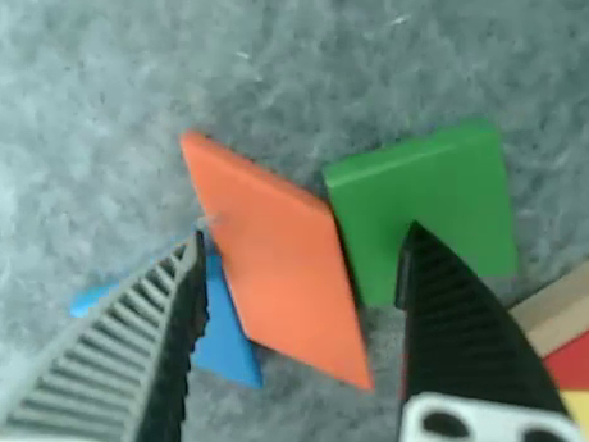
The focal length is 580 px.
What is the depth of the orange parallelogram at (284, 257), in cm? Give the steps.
True span ≈ 2.2 cm
Endpoints: (226, 278), (338, 239)
Span in pixels = √((338 - 226)² + (278 - 239)²) = 119 px
Depth = focal length · true span / span in pixels = 580 · 2.2 / 119 = 10.7 cm
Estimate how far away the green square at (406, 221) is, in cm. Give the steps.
True span ≈ 3.0 cm
Endpoints: (344, 240), (509, 192)
Span in pixels = √((509 - 344)² + (240 - 192)²) = 172 px
Depth = focal length · true span / span in pixels = 580 · 3.0 / 172 = 10.1 cm
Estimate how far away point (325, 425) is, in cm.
13.6
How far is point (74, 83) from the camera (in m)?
0.101
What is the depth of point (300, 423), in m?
0.135
